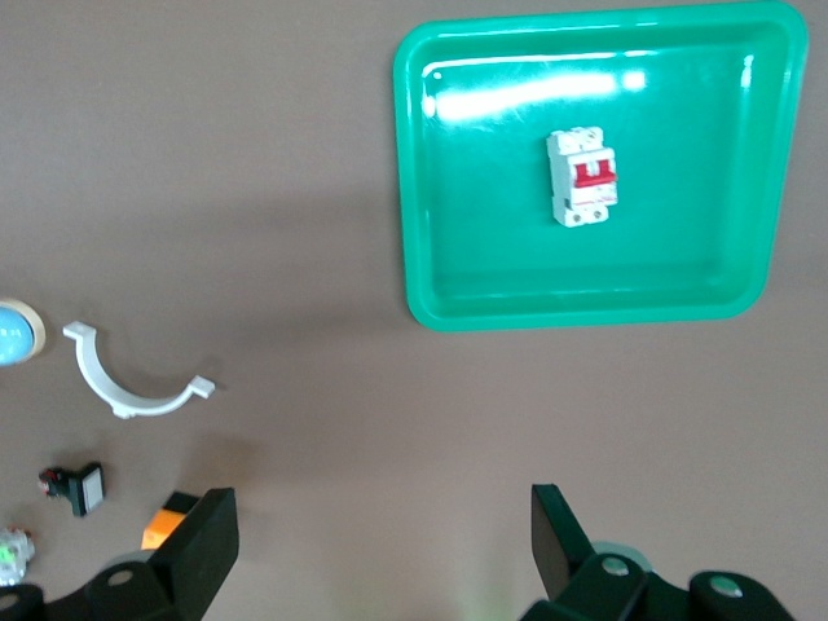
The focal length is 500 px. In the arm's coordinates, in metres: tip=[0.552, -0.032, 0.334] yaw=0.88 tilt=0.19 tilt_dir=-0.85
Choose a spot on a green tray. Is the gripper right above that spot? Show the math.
Green tray: pixel (688, 87)
Spot straight below the gripper: (412, 273)
Offset right in the image ≈ 0.240 m
Offset up in the image ≈ 0.161 m
Image right, in the arm's axes = (cos(yaw), sin(yaw)) = (cos(0.88), sin(0.88)) = (0.637, 0.771)
Image up, in the arm's axes = (-sin(yaw), cos(yaw)) = (-0.771, 0.637)
Move = offset right · image right + offset up · image up = 0.240 · (0.637, 0.771) + 0.161 · (-0.771, 0.637) = (0.029, 0.288) m
New position = tip + move = (0.552, -0.032) + (0.029, 0.288) = (0.581, 0.256) m
Length of the move = √(0.029² + 0.288²) = 0.289 m
Lined up (within 0.02 m)? 0.289 ≥ 0.02, so no
